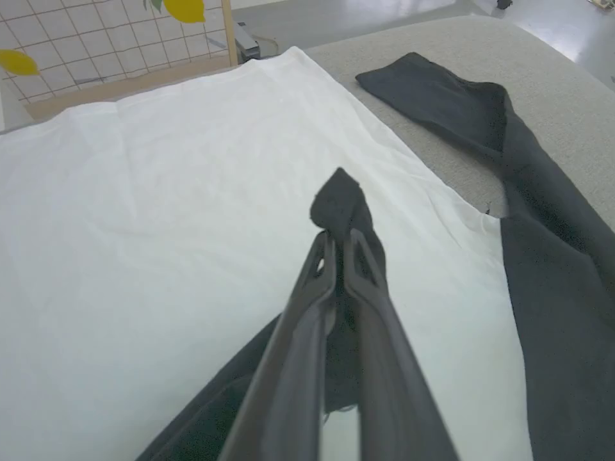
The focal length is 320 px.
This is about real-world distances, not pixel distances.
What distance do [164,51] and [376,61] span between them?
0.589 metres

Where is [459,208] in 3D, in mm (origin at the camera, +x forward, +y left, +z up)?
(241, -119, 18)

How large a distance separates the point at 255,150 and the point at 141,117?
0.104 meters

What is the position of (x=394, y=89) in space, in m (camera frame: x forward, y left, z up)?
(0.309, -0.088, 0.144)

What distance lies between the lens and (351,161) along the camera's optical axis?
257 mm

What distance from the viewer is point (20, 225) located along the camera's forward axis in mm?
213

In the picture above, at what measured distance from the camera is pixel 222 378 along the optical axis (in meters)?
0.174

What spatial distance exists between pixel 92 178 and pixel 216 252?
0.371 feet

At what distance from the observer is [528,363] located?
7.60 inches

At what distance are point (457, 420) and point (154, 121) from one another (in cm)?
30.8

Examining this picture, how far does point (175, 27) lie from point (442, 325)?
0.795 m

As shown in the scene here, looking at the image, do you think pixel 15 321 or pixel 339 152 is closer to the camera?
pixel 15 321

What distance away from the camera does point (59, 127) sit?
0.262 metres

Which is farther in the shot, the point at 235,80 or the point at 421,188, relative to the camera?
the point at 235,80

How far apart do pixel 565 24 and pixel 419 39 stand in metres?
1.391

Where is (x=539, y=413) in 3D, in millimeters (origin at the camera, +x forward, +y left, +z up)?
(180, -140, -111)

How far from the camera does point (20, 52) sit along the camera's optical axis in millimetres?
584

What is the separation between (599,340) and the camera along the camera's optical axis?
201 mm

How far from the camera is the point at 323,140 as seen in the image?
267 mm

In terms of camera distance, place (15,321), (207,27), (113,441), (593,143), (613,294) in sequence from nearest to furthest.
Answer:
(113,441) → (15,321) → (613,294) → (593,143) → (207,27)

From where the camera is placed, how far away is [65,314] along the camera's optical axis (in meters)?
0.185

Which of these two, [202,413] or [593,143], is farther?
[593,143]

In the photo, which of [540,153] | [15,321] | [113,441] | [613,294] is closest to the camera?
[113,441]
